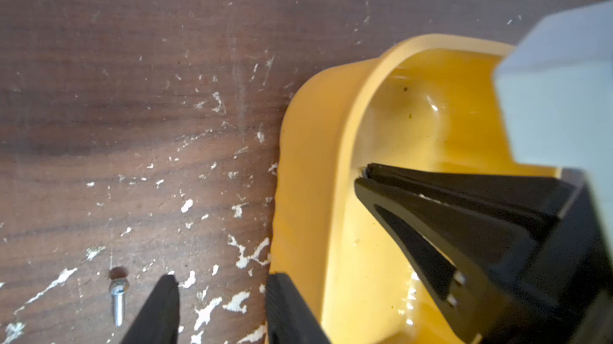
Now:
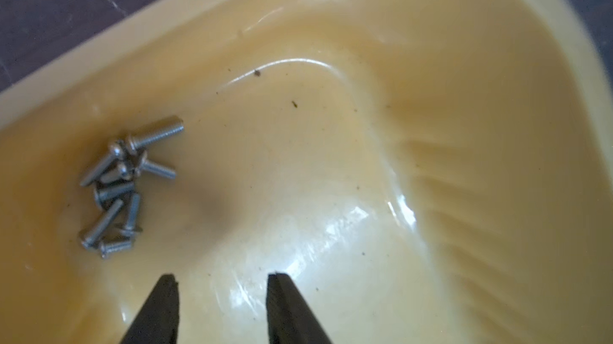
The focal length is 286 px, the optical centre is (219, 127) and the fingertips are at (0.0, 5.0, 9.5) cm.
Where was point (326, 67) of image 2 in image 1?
[428, 106]
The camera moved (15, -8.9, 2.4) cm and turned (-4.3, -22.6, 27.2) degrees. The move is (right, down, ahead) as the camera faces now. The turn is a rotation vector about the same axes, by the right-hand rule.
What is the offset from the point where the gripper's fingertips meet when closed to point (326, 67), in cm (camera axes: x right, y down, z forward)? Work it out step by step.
Match in image 1: (428, 106)
Lens distortion: small
With the camera's turn undone = (428, 106) rotated by (4.3, 22.6, -27.2) degrees = (627, -114)
Shift in x = 627 - 326 = 301 px
Pixels from centre = 627 - 219 = 408 px
Depth = (focal length * move right - pixels from centre * move ahead) / shift = (286 * 15 - 408 * 2.4) / 301 = (4290 - 979.2) / 301 = 3310.8 / 301 = 11.0 cm
Right of the camera = (x - centre x) * depth / focal length = (326 - 219) * 11.0 / 286 = 4.1 cm
Down from the camera = (y - centre y) * depth / focal length = (67 - 127) * 11.0 / 286 = -2.3 cm
Offset = (right, down, depth) - fingertips = (4.1, -2.3, 11.0) - (0.0, 5.0, 9.5) = (4.1, -7.3, 1.5) cm
Between the fingers? no
